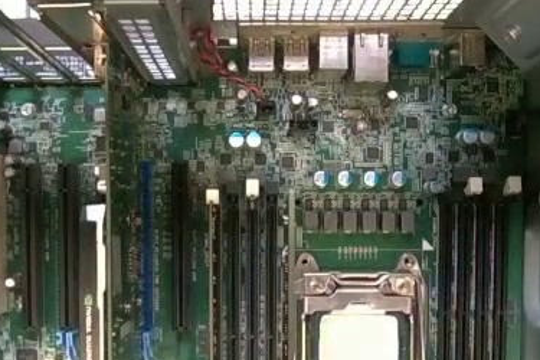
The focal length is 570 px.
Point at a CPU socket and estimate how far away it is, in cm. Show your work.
Pixel: (362, 342)
Edge pixels: (297, 346), (425, 346)
Apparent size = 425 - 297 = 128 px
Actual size: about 7.0 cm
Depth = focal length * actual size / apparent size = 570 * 7.0 / 128 = 31.2 cm
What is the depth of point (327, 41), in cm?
27.6
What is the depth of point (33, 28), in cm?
22.1
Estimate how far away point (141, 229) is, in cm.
29.6
